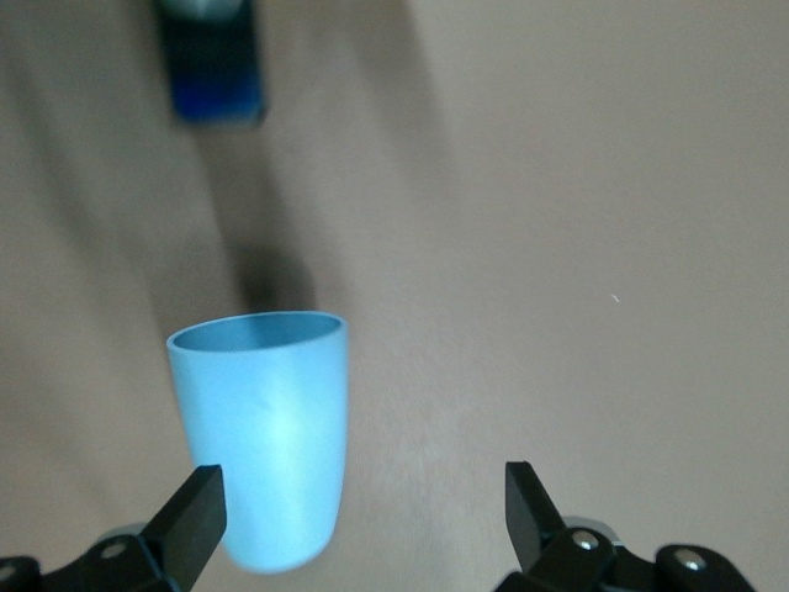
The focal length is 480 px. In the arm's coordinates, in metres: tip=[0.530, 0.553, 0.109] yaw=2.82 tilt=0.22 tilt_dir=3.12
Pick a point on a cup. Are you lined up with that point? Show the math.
Cup: pixel (259, 379)
Spot straight below the gripper: (351, 431)
Error right in the picture ~ -0.036 m
Error up in the picture ~ 0.030 m
Picture right, in the arm's axes = (cos(yaw), sin(yaw)) = (cos(2.82), sin(2.82)) = (-0.949, 0.316)
Picture up, in the arm's axes = (-sin(yaw), cos(yaw)) = (-0.316, -0.949)
Move = error right * picture right + error up * picture up = -0.036 * (-0.949, 0.316) + 0.030 * (-0.316, -0.949) = (0.025, -0.040) m
New position = tip + move = (0.530, 0.553) + (0.025, -0.040) = (0.555, 0.513) m
Length of the move = sqrt(0.025**2 + (-0.040)**2) = 0.047 m
Lined up (within 0.02 m)? 0.047 >= 0.02, so no
